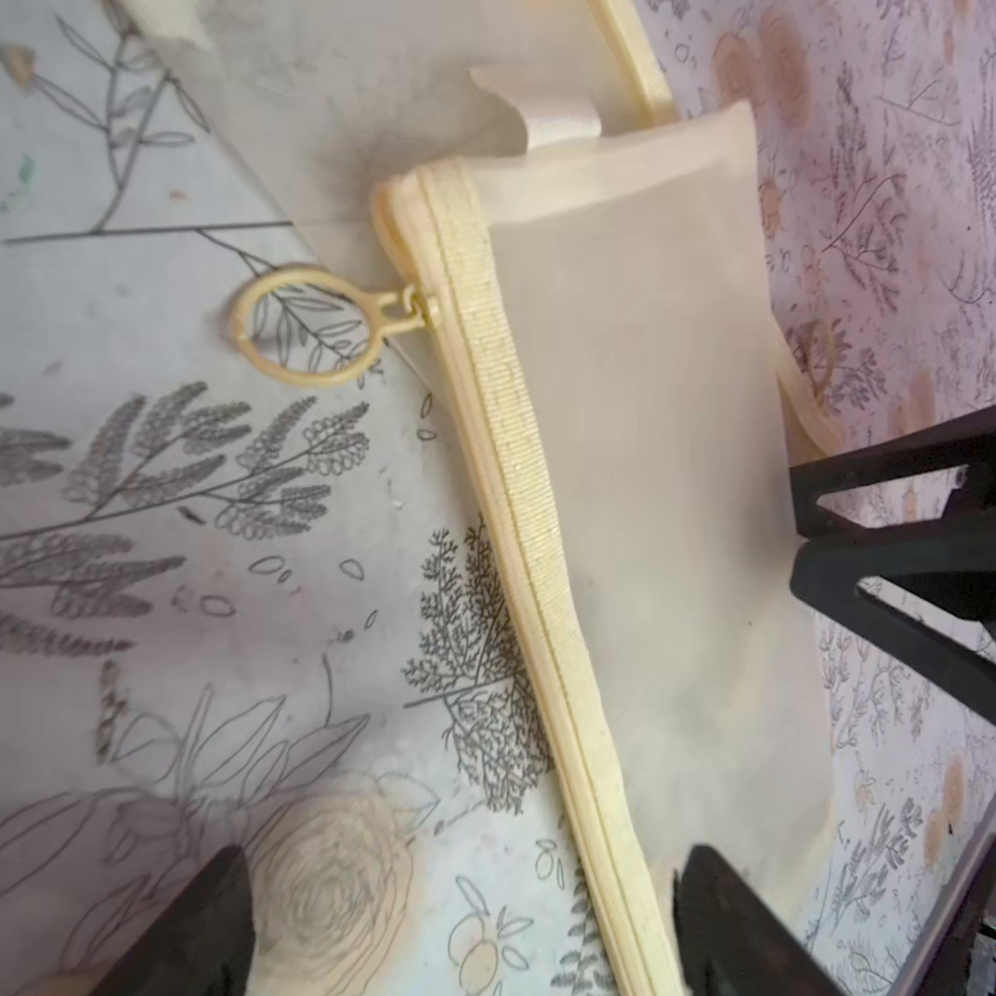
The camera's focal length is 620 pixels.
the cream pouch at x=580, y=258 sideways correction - Right 2.5 cm
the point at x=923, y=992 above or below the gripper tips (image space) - Below
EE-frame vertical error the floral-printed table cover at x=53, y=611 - Up 3.8 cm
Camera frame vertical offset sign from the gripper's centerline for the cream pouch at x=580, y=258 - Up
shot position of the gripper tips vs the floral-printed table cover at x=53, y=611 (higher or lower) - Lower
